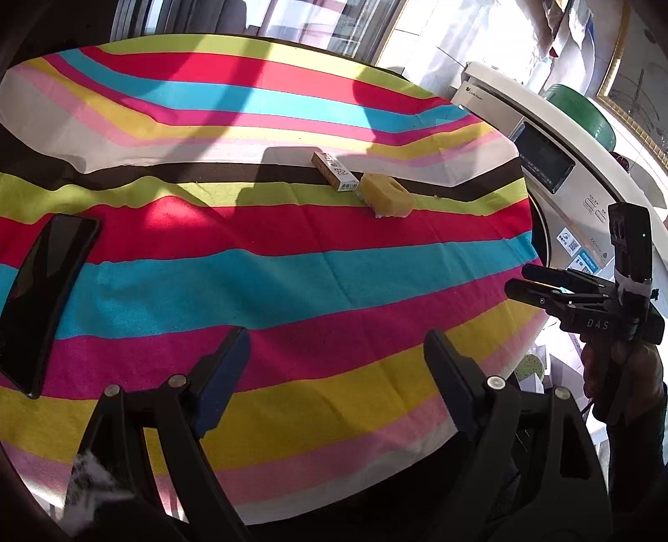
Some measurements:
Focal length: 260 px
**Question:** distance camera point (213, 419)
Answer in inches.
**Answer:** 2.7 in or so.

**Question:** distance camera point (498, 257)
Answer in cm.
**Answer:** 35.8 cm, roughly.

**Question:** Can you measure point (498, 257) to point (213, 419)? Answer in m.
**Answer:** 0.422 m or so.

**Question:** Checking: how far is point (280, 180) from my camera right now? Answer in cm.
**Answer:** Estimated at 28.1 cm.

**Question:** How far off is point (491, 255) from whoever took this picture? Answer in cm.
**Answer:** I'd estimate 34.9 cm.

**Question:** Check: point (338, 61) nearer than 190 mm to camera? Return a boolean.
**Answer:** false

